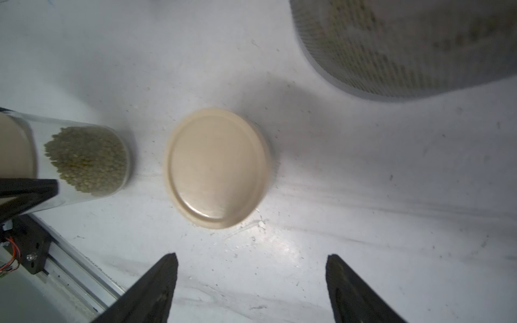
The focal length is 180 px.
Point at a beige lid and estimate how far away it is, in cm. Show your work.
Pixel: (218, 159)
Edge pixels: (185, 216), (245, 120)
Size in the image = √((245 - 185)² + (216 - 120)²) = 113 px
Real size ≈ 7.7 cm
Depth = focal length × real size / size in the image = 180 × 7.7 / 113 = 12.3 cm
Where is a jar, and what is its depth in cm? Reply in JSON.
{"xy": [74, 153], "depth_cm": 17.0}
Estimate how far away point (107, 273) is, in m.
0.258
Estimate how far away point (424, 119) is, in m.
0.150
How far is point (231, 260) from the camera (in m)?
0.205
